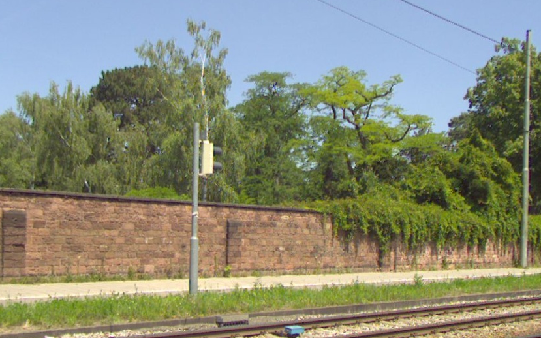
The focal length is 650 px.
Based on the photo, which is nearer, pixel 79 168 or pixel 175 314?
pixel 175 314

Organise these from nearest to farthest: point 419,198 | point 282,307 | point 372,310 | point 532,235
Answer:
1. point 282,307
2. point 372,310
3. point 419,198
4. point 532,235

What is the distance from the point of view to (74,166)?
48148 mm

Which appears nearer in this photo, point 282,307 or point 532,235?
point 282,307

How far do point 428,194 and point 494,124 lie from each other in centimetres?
3472

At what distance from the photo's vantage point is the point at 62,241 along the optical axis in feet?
49.1

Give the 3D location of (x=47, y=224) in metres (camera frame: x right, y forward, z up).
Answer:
(-5.23, 14.70, -1.22)

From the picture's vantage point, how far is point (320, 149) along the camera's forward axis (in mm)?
48347

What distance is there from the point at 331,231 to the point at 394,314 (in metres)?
9.58

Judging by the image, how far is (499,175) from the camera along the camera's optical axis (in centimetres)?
3349

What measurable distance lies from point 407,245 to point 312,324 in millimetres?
15663

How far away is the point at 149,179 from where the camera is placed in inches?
1477

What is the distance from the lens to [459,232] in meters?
29.2

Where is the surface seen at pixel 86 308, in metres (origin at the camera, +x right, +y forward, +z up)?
(-2.76, 9.33, -2.01)

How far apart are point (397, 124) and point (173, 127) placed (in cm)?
1653

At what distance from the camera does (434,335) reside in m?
10.7

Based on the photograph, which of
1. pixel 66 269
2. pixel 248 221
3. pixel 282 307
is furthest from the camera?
pixel 248 221

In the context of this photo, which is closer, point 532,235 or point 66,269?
point 66,269

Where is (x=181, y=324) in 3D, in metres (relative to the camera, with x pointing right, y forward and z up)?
(-1.40, 9.89, -2.34)

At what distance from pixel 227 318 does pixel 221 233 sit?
8291mm

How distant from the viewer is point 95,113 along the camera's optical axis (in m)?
46.2

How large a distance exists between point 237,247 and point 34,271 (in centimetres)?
646

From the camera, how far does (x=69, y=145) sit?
4821 centimetres
